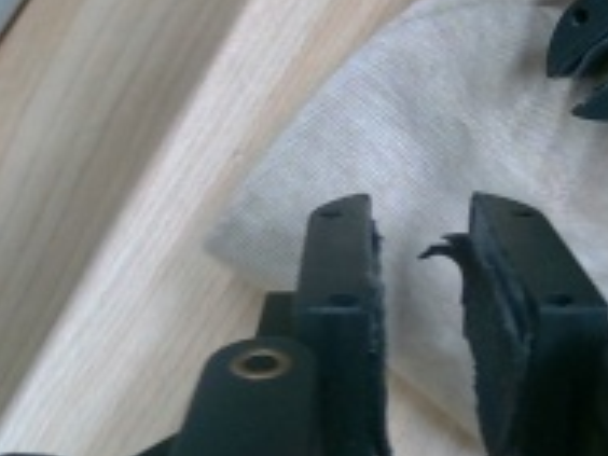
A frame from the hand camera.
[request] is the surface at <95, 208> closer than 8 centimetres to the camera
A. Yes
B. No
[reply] B. No
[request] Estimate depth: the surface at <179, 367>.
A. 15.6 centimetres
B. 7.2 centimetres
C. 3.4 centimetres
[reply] A. 15.6 centimetres
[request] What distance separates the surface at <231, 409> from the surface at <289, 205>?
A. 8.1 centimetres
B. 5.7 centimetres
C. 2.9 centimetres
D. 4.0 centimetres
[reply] B. 5.7 centimetres
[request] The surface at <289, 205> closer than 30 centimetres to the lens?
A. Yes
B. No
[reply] A. Yes
